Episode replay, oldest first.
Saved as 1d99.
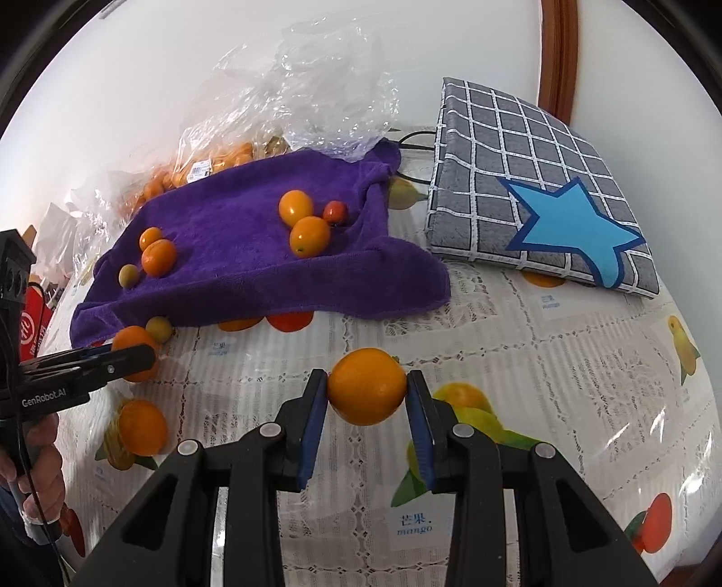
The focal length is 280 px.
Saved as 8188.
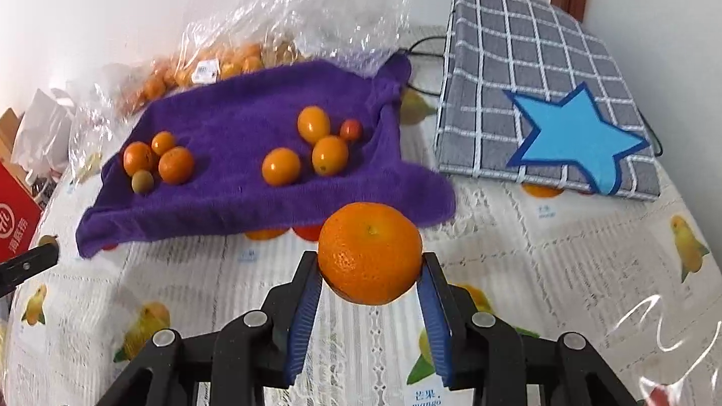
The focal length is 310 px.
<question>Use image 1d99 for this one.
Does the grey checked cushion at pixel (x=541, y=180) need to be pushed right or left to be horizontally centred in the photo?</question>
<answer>left</answer>
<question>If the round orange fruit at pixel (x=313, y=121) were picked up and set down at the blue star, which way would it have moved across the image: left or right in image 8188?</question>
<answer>right</answer>
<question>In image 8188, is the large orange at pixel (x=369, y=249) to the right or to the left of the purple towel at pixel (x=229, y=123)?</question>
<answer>right</answer>
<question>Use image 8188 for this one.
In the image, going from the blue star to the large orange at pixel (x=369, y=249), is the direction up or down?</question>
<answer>down</answer>
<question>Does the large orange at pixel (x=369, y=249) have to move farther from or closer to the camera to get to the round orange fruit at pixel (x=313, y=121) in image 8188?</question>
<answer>farther</answer>
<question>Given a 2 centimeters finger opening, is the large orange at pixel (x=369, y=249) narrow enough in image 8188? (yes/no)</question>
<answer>no</answer>
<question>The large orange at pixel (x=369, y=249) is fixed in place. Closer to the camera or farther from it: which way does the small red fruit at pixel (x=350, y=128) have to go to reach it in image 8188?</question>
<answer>closer</answer>
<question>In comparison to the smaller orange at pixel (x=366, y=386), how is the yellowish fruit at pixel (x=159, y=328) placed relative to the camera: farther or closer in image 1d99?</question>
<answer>farther</answer>
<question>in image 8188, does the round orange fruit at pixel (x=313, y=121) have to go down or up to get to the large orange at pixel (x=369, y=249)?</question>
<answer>down</answer>
